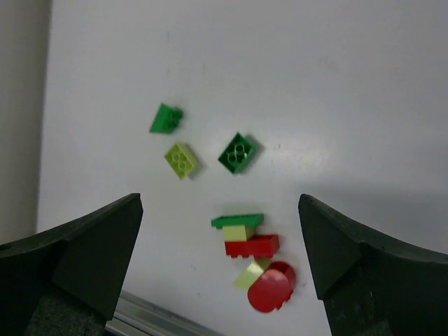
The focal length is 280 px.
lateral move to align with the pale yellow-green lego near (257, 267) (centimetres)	right: 4
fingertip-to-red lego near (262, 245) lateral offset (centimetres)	right: 4
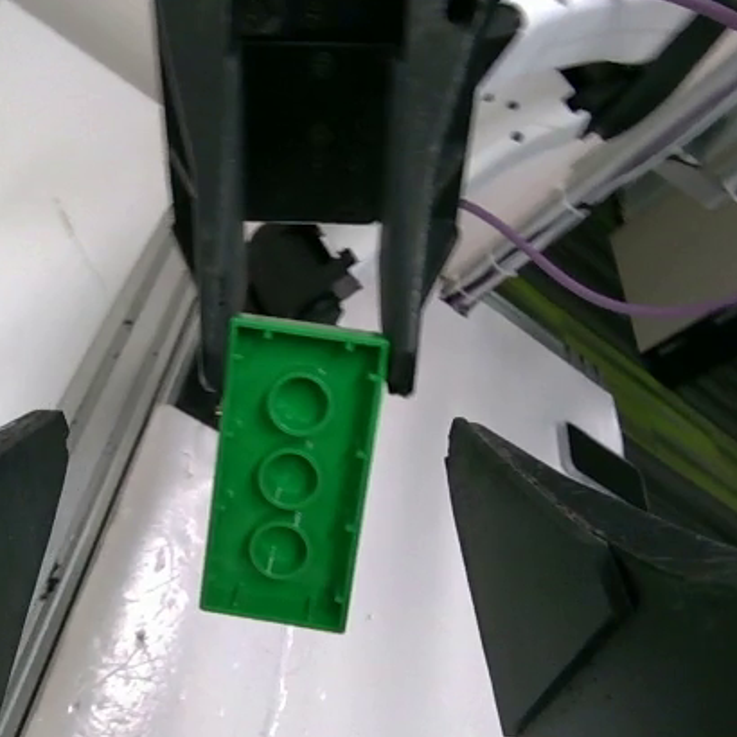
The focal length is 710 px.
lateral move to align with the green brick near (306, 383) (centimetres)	right: 1
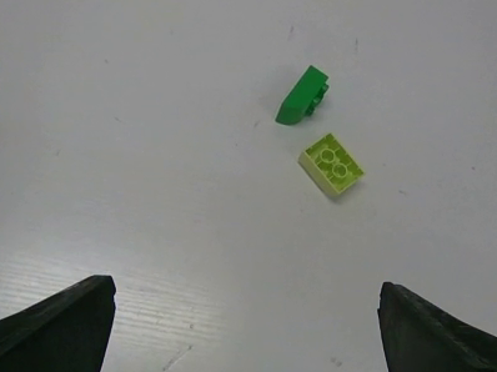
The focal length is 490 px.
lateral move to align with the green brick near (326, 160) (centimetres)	right: 6
